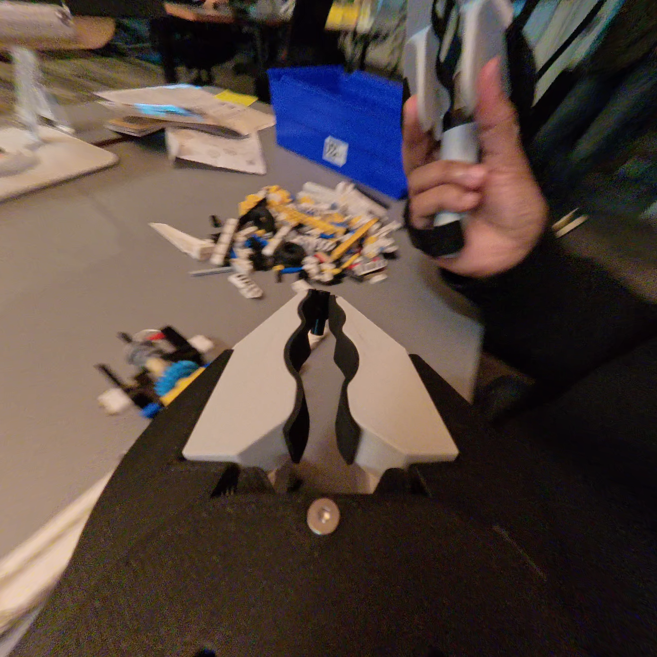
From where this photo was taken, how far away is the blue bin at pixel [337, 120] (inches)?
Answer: 16.6 inches
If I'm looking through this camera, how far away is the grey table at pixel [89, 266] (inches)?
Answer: 10.2 inches
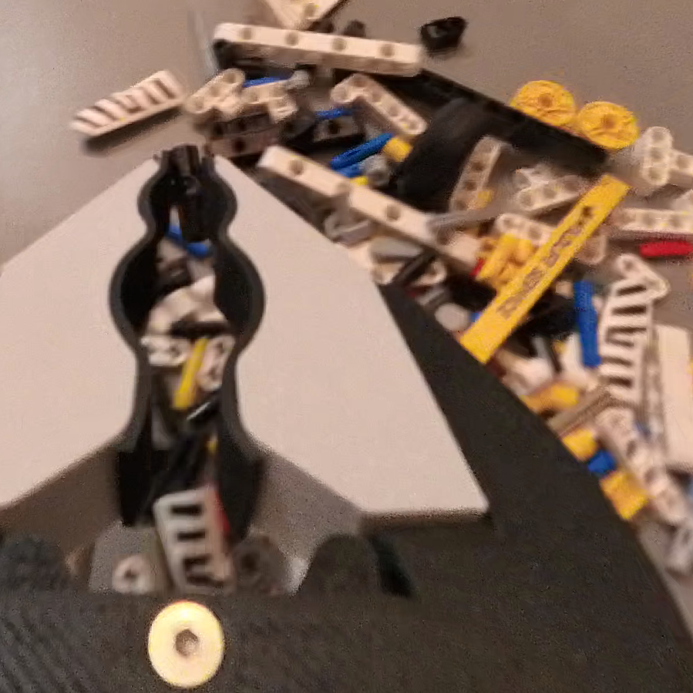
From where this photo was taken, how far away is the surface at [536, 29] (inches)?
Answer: 9.4 inches
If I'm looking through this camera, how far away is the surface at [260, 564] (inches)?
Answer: 6.6 inches
